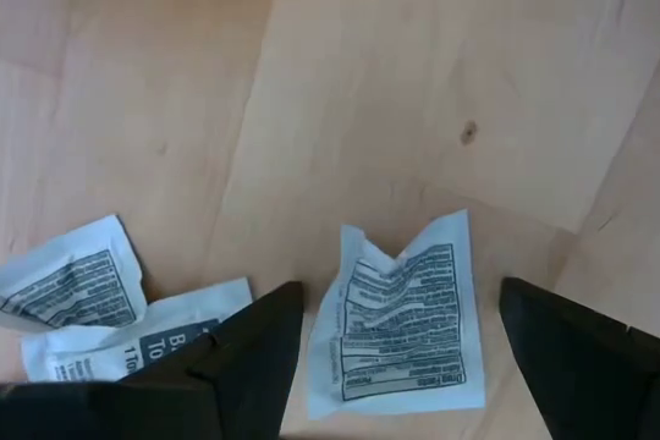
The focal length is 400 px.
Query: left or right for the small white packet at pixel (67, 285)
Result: left
